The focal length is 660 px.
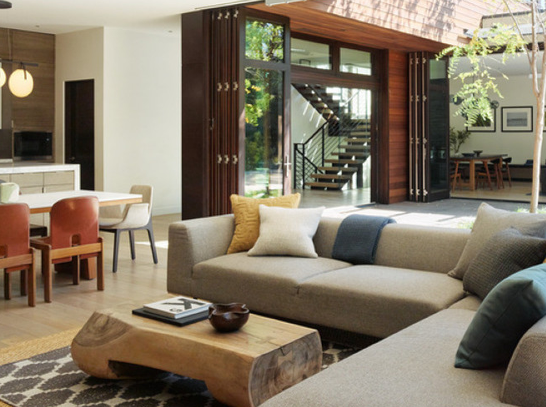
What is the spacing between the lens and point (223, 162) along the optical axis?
26.3ft

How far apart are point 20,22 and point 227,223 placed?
573 cm

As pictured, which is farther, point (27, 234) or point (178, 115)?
point (178, 115)

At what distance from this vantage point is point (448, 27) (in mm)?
10829

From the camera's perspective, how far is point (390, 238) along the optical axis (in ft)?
14.4

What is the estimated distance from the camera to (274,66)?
8179 mm

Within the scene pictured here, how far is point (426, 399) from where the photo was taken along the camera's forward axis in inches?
84.3

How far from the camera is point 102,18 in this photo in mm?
8473

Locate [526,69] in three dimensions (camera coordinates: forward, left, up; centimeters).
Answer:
(1518, -568, 303)

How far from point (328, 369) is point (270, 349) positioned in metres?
0.50

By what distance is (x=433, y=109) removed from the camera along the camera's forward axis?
12.8 m

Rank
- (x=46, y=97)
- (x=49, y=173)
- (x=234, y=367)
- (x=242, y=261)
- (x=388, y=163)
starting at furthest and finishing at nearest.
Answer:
(x=388, y=163) → (x=46, y=97) → (x=49, y=173) → (x=242, y=261) → (x=234, y=367)

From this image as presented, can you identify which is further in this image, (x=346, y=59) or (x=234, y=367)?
(x=346, y=59)

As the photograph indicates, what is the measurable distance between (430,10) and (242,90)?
391 centimetres

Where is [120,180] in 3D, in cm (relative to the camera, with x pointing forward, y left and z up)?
(934, 220, 33)

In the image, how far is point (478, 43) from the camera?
6946 mm

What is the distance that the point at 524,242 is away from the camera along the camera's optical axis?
3.36m

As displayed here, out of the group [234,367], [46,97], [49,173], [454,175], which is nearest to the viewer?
[234,367]

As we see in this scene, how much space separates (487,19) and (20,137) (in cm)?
846

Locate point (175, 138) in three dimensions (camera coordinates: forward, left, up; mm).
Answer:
(10066, 1516, 1016)

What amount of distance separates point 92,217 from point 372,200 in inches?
306

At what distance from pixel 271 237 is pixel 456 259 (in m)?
1.19

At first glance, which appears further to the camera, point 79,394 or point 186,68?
point 186,68
